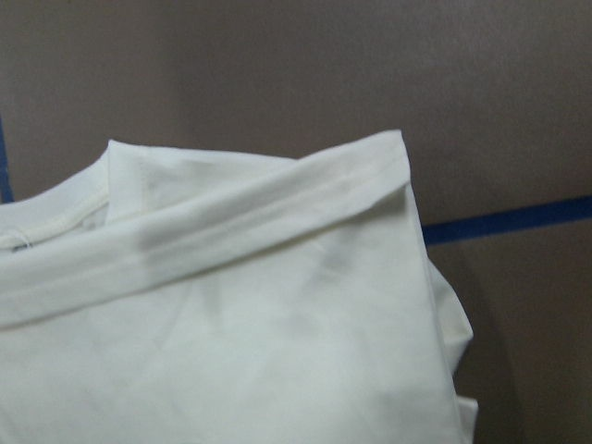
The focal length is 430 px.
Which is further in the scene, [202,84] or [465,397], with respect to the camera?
[202,84]

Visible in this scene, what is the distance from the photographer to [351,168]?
0.21 m

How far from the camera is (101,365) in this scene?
0.834 feet

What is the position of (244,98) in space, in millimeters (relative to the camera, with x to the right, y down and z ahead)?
(-29, -67, 236)

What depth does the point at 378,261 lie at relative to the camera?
21.1 cm

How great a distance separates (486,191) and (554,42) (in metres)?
0.07

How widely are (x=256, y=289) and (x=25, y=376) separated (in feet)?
0.55

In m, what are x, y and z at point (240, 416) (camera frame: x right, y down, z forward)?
(-0.030, 0.104, 0.227)

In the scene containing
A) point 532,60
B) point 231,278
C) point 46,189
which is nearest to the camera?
point 532,60

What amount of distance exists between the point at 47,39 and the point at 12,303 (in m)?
0.17

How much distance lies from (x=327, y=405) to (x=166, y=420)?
9.6 cm

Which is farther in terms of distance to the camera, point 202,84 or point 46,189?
point 46,189

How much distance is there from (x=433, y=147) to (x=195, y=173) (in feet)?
0.41

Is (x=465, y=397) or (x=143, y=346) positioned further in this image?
(x=143, y=346)

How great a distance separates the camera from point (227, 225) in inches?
8.85

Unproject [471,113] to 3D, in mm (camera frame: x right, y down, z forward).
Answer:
(83, -51, 203)

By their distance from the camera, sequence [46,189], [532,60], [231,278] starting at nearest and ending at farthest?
[532,60] → [231,278] → [46,189]

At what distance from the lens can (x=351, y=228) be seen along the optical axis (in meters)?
0.21

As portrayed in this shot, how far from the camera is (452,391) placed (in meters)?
0.20

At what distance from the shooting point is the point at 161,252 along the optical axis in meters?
0.24

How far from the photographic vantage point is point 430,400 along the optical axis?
198 mm

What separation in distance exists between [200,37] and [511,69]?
165 mm

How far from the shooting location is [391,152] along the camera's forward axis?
0.20 metres
